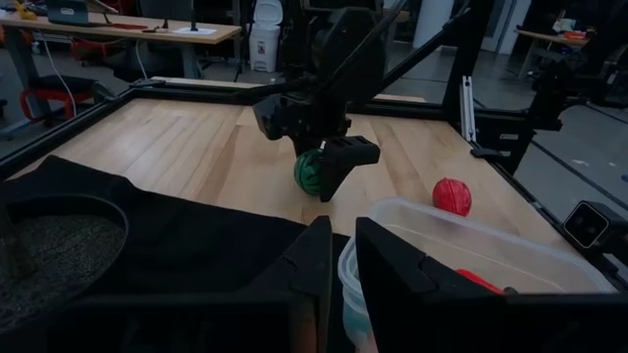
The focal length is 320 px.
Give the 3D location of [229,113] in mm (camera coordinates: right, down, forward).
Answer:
(-190, -145, 691)

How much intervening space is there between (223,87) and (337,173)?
536 millimetres

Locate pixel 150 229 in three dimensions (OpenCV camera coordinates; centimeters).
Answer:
(-17.9, 5.4, 34.2)

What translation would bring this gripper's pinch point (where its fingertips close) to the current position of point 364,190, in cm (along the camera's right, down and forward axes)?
(6.0, -0.3, 35.8)

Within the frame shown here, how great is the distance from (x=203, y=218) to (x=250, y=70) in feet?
12.042

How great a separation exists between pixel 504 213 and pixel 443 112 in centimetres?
39.2

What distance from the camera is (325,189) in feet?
1.324

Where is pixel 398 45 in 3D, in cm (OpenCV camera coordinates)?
(121.5, -198.4, 466.9)

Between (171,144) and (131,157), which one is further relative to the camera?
(171,144)

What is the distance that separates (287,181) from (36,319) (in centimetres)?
33.0

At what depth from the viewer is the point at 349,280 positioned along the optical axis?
0.209 meters

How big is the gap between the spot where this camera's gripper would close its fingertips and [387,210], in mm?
191

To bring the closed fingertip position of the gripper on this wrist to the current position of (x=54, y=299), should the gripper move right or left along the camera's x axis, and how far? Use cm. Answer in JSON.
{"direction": "left", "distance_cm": 15.5}

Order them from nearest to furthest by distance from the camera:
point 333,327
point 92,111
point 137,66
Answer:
1. point 333,327
2. point 92,111
3. point 137,66

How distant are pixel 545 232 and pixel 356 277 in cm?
34.6

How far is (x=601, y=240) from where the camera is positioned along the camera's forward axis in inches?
14.44

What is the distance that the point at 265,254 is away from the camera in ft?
1.072

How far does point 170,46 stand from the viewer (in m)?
2.599

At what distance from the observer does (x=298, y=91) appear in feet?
1.208

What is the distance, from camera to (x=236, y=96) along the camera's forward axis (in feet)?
2.443

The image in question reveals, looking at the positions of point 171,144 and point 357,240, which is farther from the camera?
point 171,144

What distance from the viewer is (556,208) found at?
199.8cm

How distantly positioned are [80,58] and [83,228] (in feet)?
13.564

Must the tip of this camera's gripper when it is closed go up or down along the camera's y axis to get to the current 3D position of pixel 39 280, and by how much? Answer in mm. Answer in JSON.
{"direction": "down", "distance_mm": 41}

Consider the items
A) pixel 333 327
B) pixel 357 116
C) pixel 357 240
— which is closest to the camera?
pixel 357 240

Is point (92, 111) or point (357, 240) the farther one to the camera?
point (92, 111)

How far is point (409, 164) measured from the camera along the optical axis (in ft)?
1.829
